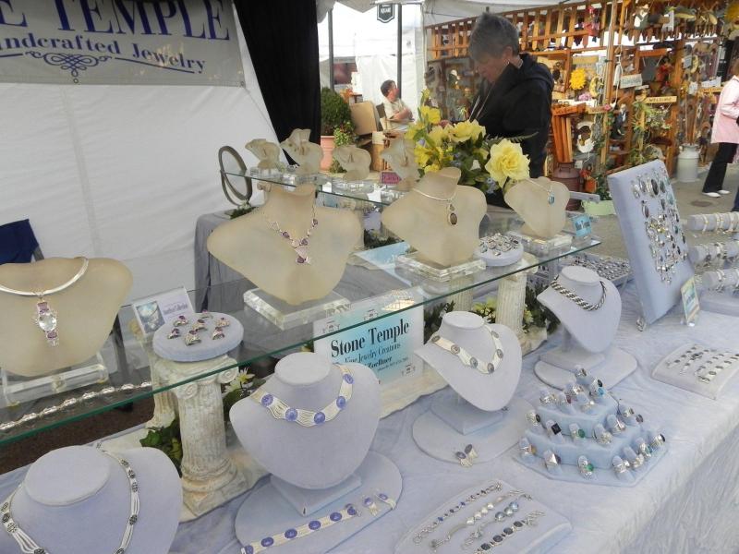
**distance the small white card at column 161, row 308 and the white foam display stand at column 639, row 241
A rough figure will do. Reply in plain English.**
They're about 98 cm apart.

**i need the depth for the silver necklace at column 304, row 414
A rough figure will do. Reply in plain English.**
The camera is 90 cm from the silver necklace at column 304, row 414.

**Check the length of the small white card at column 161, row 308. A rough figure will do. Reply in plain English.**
Estimated 8 cm.

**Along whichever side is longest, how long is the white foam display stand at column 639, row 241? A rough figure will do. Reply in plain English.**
around 32 cm

